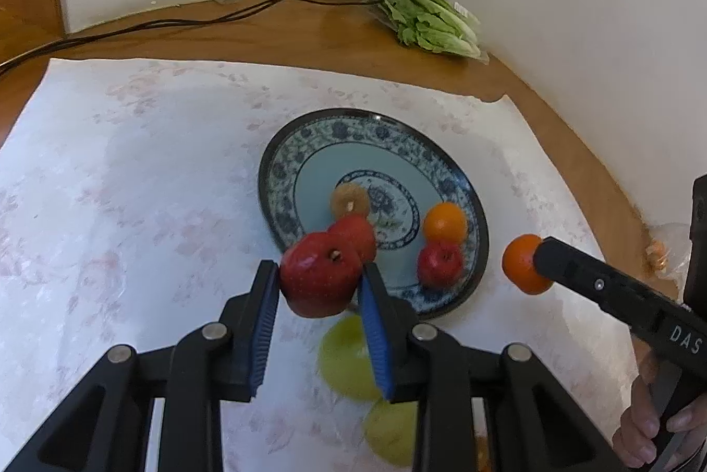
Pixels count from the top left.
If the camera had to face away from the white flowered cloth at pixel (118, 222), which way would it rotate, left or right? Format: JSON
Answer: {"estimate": "right"}
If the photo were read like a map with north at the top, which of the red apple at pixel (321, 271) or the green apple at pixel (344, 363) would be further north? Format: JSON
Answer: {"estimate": "the red apple"}
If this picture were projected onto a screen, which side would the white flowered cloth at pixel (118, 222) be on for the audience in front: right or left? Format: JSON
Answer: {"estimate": "left"}
